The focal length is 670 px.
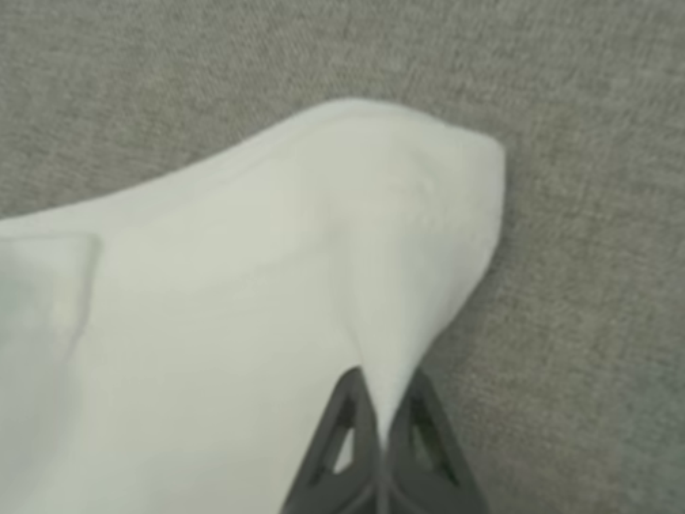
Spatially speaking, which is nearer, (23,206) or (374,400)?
(374,400)

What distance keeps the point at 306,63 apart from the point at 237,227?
0.104 ft

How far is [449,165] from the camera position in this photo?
11.0 cm

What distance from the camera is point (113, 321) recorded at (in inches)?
4.78

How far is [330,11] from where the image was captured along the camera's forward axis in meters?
0.125

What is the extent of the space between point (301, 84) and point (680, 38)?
0.062 m

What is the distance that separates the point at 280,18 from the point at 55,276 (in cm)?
6.2

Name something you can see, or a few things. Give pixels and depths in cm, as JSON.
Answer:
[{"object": "white sleeve", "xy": [101, 388], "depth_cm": 11.7}]

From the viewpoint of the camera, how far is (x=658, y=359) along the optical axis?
3.65 inches

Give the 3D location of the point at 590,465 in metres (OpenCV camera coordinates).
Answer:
(0.035, 0.029, 0.091)

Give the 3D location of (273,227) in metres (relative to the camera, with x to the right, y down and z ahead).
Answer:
(-0.012, -0.005, 0.118)

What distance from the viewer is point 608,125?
0.345 ft

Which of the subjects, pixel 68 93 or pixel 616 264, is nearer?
pixel 616 264

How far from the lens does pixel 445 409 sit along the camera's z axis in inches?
3.88

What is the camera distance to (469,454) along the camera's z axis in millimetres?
96

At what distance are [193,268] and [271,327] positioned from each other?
0.019 metres

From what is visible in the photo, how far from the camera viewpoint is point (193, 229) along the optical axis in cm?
12.2
